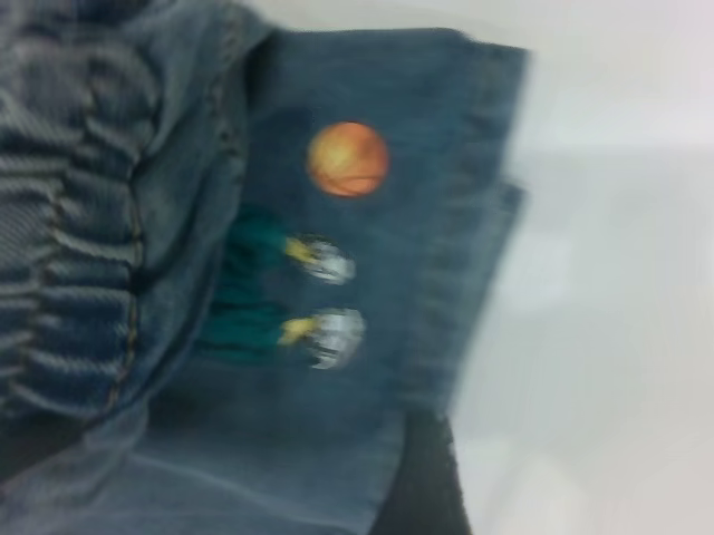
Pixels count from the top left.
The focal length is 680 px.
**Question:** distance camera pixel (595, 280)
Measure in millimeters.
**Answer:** 283

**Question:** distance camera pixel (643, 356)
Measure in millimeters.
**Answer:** 282

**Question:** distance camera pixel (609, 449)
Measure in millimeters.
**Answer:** 285

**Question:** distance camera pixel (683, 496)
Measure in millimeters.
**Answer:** 283

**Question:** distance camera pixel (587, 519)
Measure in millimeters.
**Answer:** 287

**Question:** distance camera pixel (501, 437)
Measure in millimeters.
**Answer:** 289

